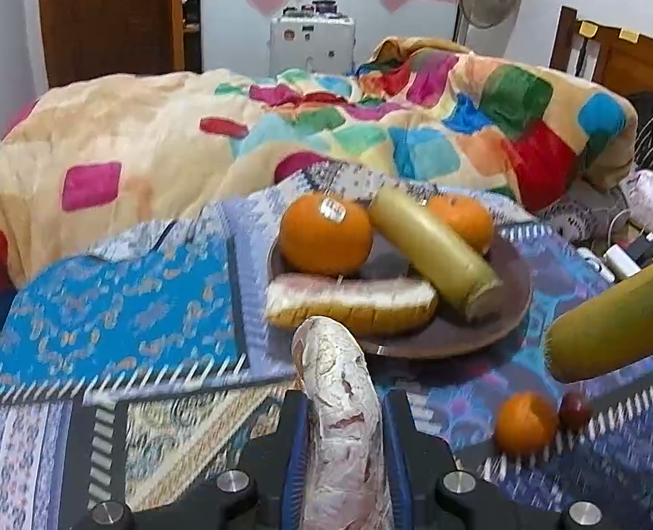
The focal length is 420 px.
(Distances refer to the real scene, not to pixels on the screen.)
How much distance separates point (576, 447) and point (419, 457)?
0.566 ft

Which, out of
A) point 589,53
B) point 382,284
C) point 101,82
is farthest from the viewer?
point 589,53

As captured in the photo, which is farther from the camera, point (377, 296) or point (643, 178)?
point (643, 178)

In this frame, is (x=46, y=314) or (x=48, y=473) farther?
(x=46, y=314)

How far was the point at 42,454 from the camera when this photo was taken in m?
0.181

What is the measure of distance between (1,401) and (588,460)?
37.2cm

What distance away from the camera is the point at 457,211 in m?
0.299

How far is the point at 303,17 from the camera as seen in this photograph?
1.554 meters

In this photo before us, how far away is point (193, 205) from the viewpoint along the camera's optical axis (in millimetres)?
506

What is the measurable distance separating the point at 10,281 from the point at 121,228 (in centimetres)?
22.8

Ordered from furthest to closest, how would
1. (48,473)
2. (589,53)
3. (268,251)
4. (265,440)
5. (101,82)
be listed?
(589,53) → (101,82) → (268,251) → (48,473) → (265,440)

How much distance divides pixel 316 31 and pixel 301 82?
0.710 metres

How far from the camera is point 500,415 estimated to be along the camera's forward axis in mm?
198

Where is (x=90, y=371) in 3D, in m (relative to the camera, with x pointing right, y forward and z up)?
(-0.156, 0.235, -0.066)

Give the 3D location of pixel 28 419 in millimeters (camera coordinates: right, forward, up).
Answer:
(-190, 198, -92)

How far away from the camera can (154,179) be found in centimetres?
51.6

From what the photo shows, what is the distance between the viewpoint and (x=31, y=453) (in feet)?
0.589

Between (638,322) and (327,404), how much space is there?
126 mm

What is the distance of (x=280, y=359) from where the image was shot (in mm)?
248

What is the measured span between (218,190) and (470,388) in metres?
0.392

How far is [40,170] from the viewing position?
0.523 m

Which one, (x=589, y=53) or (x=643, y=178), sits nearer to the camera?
(x=643, y=178)

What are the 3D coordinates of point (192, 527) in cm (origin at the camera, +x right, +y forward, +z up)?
(-2.5, 6.1, -4.6)
